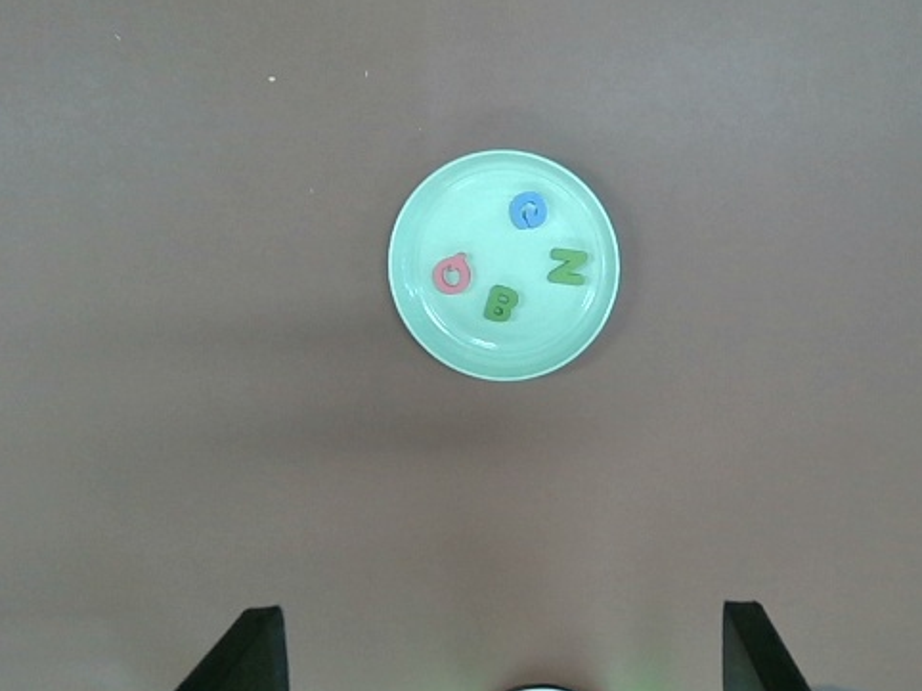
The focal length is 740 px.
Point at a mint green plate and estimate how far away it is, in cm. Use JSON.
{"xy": [504, 267], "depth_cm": 65.6}
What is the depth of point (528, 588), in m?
0.727
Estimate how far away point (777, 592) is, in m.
0.722
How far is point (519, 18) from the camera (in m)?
0.615
